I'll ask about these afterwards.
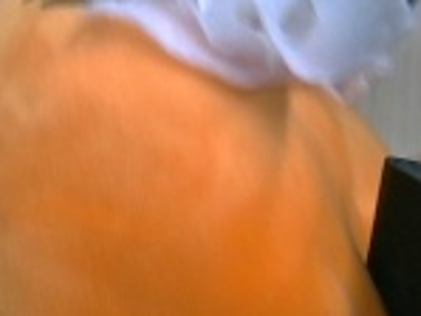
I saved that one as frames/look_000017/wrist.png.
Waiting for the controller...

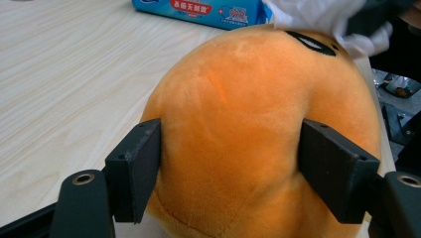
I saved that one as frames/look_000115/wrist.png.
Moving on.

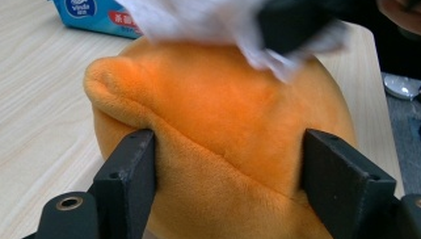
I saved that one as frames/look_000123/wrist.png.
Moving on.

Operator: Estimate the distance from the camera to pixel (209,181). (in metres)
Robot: 0.085
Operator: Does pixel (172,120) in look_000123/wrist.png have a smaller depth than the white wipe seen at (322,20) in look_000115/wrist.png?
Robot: Yes
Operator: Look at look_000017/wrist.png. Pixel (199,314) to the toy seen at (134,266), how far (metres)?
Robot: 0.010
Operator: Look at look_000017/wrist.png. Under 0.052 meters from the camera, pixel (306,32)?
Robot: No
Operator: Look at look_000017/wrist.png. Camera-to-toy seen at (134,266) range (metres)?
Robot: 0.079
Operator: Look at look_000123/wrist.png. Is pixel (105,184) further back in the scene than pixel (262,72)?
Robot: No
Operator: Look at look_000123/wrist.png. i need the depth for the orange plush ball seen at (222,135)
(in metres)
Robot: 0.092
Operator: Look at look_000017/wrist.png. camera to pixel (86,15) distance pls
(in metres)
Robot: 0.097
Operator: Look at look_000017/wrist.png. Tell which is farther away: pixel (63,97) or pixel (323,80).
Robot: pixel (323,80)
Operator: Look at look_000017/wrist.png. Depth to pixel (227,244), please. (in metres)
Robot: 0.081
